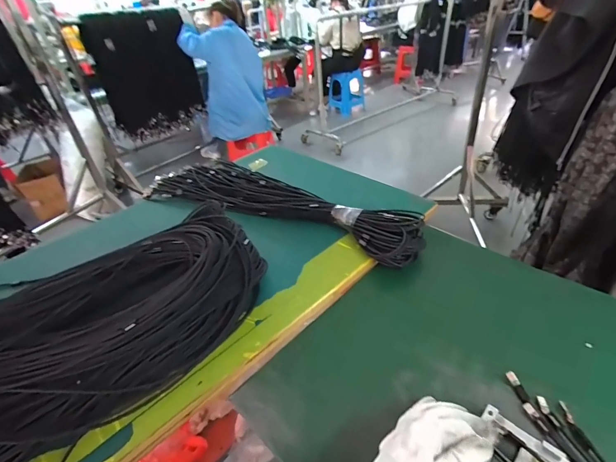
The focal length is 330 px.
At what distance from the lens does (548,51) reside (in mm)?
824

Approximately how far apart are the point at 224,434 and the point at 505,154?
1.652m

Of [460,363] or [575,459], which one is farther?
[460,363]

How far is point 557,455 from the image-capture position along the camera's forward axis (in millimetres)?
351

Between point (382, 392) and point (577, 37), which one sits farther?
point (577, 37)

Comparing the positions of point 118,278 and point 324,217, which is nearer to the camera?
point 118,278

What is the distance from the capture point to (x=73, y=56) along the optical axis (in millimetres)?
2062

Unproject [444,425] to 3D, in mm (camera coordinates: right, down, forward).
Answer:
(135, 191, 324)

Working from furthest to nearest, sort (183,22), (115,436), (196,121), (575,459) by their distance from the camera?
(196,121) → (183,22) → (115,436) → (575,459)

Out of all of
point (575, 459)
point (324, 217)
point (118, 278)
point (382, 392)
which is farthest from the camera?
point (324, 217)

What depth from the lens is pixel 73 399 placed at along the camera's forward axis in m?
0.396

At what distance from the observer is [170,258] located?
55.9 cm

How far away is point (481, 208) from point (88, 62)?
245.4cm

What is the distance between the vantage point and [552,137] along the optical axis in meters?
0.879

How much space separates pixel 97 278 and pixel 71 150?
5.721ft

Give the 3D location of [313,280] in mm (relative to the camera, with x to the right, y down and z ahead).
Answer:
(10, 86, 574)

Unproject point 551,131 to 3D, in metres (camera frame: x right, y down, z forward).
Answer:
(0.647, -0.265, 0.876)

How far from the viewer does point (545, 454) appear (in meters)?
0.354

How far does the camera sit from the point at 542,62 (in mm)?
841

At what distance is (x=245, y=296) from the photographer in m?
0.522

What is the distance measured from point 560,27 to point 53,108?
2201 mm

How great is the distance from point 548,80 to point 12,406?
1.196m

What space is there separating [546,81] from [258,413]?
0.998 m
